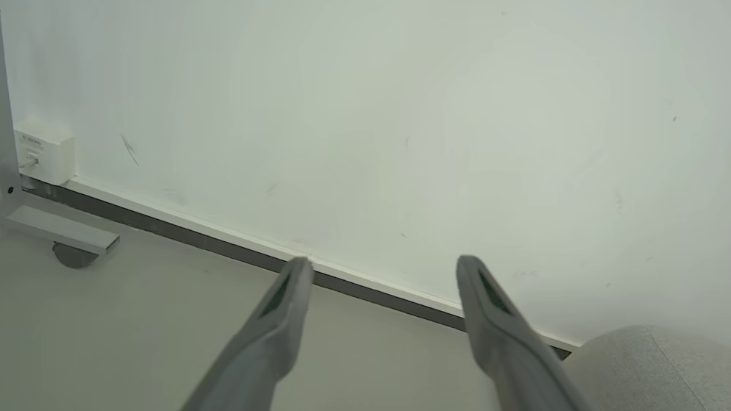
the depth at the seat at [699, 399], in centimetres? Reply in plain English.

The z-distance from the camera to the seat at [699, 399] is 41.6 cm.

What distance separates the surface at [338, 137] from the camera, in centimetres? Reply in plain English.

From the viewpoint of this photo, the surface at [338, 137] is 65.0 cm away.

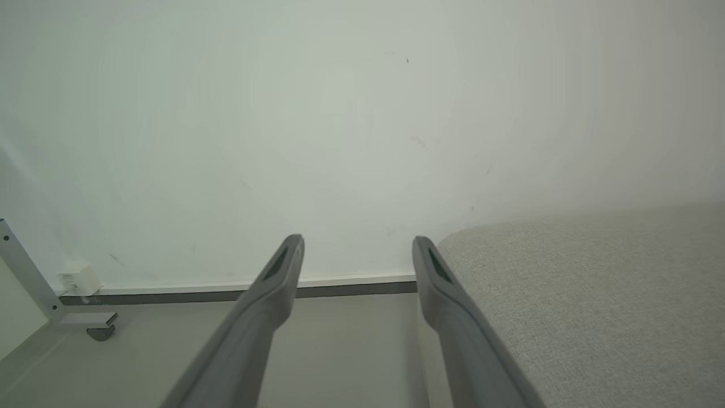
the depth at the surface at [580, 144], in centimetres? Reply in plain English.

The z-distance from the camera to the surface at [580, 144] is 59.2 cm.

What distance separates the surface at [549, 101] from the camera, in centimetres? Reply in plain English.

From the viewpoint of this photo, the surface at [549, 101] is 55.7 cm away.

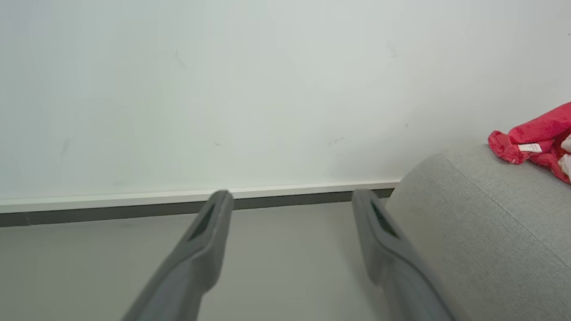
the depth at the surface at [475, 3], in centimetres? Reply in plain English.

The z-distance from the camera to the surface at [475, 3] is 63.0 cm.

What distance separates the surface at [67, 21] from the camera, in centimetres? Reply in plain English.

From the viewpoint of this photo, the surface at [67, 21] is 44.7 cm away.

